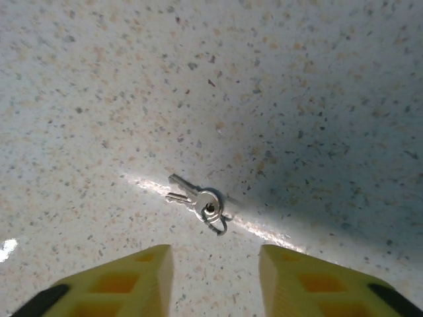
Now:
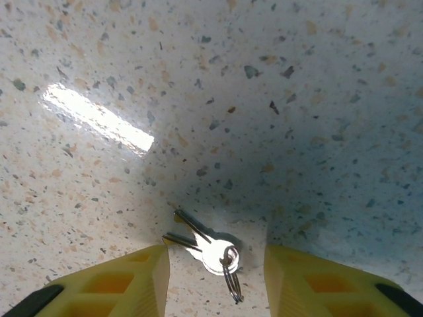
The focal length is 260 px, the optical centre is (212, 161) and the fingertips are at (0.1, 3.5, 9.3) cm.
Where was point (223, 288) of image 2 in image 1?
[219, 240]
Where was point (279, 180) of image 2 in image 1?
[230, 132]
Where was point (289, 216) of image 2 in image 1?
[247, 160]
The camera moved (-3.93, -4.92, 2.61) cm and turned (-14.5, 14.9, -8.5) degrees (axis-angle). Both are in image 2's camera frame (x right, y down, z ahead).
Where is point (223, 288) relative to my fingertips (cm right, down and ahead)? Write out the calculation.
Same point in image 1: (219, 240)
Lens distortion: small
Corrected for the turn = (219, 240) rotated by (14.5, -14.9, 8.5) degrees = (144, 168)
Parallax in y = 168 - 288 = -120 px
Pixels from centre = 168 - 161 = 7 px
Depth = (focal length · move down - pixels from centre · move ahead) / parallax = (260 · (-4.92) - 7 · 2.61) / (-120) = (-1279.2 - 18.27) / (-120) = -1297.47 / (-120) = 10.8 cm
Right of the camera = (x - centre x) · depth / focal length = (223 - 212) · 10.8 / 260 = 0.5 cm
Down from the camera = (y - centre y) · depth / focal length = (288 - 161) · 10.8 / 260 = 5.3 cm
From the fingertips = (right, down, depth) - fingertips = (0.5, 5.3, 10.8) - (0.1, 3.5, 9.3) = (0.4, 1.8, 1.5) cm
Between the fingers? no
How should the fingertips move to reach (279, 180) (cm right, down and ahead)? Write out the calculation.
Same point in image 1: (230, 132)
Lens distortion: small
Corrected for the turn = (230, 132) rotated by (14.5, -14.9, 8.5) degrees = (170, 59)
Parallax in y = 59 - 180 = -121 px
Pixels from centre = 59 - 161 = -102 px
Depth = (focal length · move down - pixels from centre · move ahead) / parallax = (260 · (-4.92) - (-102) · 2.61) / (-121) = (-1279.2 - (-266.22)) / (-121) = -1012.98 / (-121) = 8.4 cm
Right of the camera = (x - centre x) · depth / focal length = (279 - 212) · 8.4 / 260 = 2.2 cm
Down from the camera = (y - centre y) · depth / focal length = (180 - 161) · 8.4 / 260 = 0.6 cm
From the fingertips = (right, down, depth) - fingertips = (2.2, 0.6, 8.4) - (0.1, 3.5, 9.3) = (2.1, -2.9, -0.9) cm
Between the fingers? no
